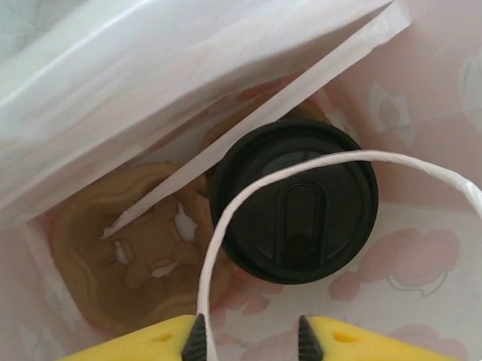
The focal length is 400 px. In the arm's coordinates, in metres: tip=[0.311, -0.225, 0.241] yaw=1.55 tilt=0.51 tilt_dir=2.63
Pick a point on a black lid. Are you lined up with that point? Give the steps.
Black lid: pixel (303, 226)
Where the gripper would land: (179, 231)
Gap right in the image ≈ 0.052 m
Gap up in the image ≈ 0.014 m
Image right, in the arm's axes = (cos(yaw), sin(yaw)) = (cos(1.55), sin(1.55)) = (0.021, 1.000)
Image up, in the arm's axes = (-sin(yaw), cos(yaw)) = (-1.000, 0.021)
Move = gap right · image right + gap up · image up = 0.052 · (0.021, 1.000) + 0.014 · (-1.000, 0.021) = (-0.013, 0.052) m
New position = tip + move = (0.311, -0.225) + (-0.013, 0.052) = (0.298, -0.173) m
Length of the move = √((-0.013)² + 0.052²) = 0.054 m
Lined up (within 0.02 m)? 0.054 ≥ 0.02, so no
